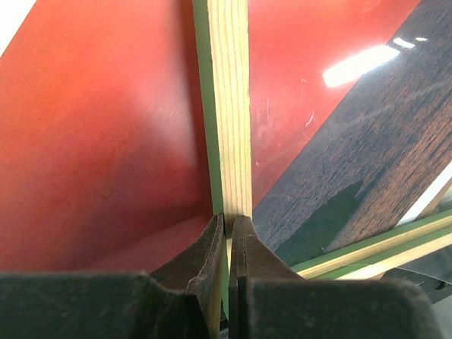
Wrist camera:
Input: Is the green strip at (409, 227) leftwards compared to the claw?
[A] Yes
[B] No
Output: [B]
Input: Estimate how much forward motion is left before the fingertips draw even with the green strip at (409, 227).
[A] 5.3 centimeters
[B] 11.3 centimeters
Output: [A]
